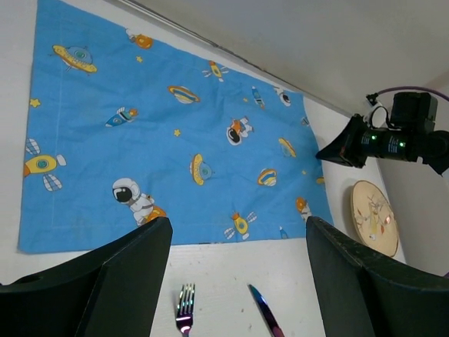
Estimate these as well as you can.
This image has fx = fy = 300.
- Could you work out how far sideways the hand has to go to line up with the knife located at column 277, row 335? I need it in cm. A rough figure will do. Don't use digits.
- Five centimetres right
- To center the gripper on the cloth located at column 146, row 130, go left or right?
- Left
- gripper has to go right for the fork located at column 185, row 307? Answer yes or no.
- No
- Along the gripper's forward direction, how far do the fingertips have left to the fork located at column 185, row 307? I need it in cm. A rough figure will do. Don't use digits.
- Four centimetres
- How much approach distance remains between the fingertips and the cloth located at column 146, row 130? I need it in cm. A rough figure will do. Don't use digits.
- Twenty-seven centimetres
